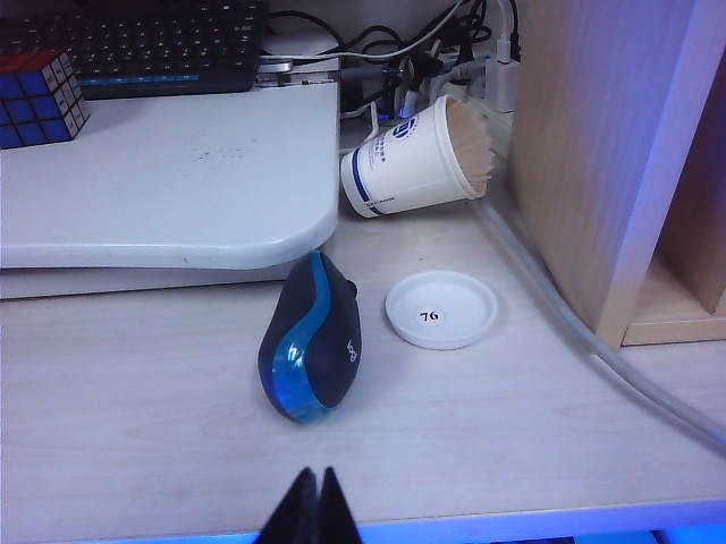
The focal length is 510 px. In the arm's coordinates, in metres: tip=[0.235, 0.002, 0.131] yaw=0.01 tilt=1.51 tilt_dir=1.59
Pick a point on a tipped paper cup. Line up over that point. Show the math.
Tipped paper cup: at (414, 170)
Spot straight below the gripper: below the image
Offset right in the image ≈ 0.030 m
Offset up in the image ≈ 0.278 m
Image right, in the arm's axes = (cos(yaw), sin(yaw)) = (cos(0.01), sin(0.01)) = (1.000, 0.010)
Image up, in the arm's axes = (-sin(yaw), cos(yaw)) = (-0.010, 1.000)
Move = offset right · image right + offset up · image up = 0.030 · (1.000, 0.010) + 0.278 · (-0.010, 1.000) = (0.027, 0.278) m
New position = tip + move = (0.235, 0.002) + (0.027, 0.278) = (0.262, 0.280) m
Distance to move = √(0.027² + 0.278²) = 0.279 m
Lined up to begin with (within 0.02 m)? 0.279 ≥ 0.02, so no
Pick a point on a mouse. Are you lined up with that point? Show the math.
Mouse: at (309, 341)
Spot straight below the gripper: below the image
Offset right in the image ≈ -0.028 m
Offset up in the image ≈ 0.122 m
Image right, in the arm's axes = (cos(yaw), sin(yaw)) = (cos(0.01), sin(0.01)) = (1.000, 0.010)
Image up, in the arm's axes = (-sin(yaw), cos(yaw)) = (-0.010, 1.000)
Move = offset right · image right + offset up · image up = -0.028 · (1.000, 0.010) + 0.122 · (-0.010, 1.000) = (-0.029, 0.122) m
New position = tip + move = (0.235, 0.002) + (-0.029, 0.122) = (0.206, 0.124) m
Distance to move = √((-0.029)² + 0.122²) = 0.125 m
Lined up (within 0.02 m)? 0.125 ≥ 0.02, so no
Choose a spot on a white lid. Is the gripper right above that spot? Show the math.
White lid: at (441, 309)
Spot straight below the gripper: below the image
Offset right in the image ≈ 0.041 m
Offset up in the image ≈ 0.195 m
Image right, in the arm's axes = (cos(yaw), sin(yaw)) = (cos(0.01), sin(0.01)) = (1.000, 0.010)
Image up, in the arm's axes = (-sin(yaw), cos(yaw)) = (-0.010, 1.000)
Move = offset right · image right + offset up · image up = 0.041 · (1.000, 0.010) + 0.195 · (-0.010, 1.000) = (0.039, 0.195) m
New position = tip + move = (0.235, 0.002) + (0.039, 0.195) = (0.274, 0.197) m
Distance to move = √(0.039² + 0.195²) = 0.199 m
Lined up (within 0.02 m)? 0.199 ≥ 0.02, so no
